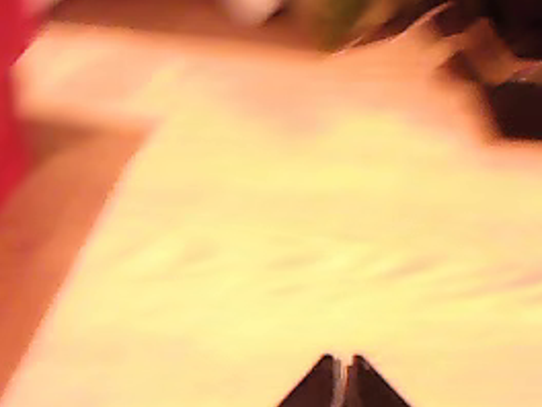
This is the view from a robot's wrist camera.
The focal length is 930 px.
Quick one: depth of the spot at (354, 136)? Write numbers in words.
forty-five centimetres
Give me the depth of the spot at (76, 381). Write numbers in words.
thirty-one centimetres
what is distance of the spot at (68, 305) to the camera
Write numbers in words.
thirty-four centimetres
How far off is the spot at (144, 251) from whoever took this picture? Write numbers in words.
thirty-seven centimetres
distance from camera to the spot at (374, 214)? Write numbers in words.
thirty-nine centimetres
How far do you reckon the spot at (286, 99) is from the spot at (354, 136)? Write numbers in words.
five centimetres
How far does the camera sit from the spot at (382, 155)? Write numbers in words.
forty-three centimetres
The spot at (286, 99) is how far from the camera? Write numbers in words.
forty-eight centimetres
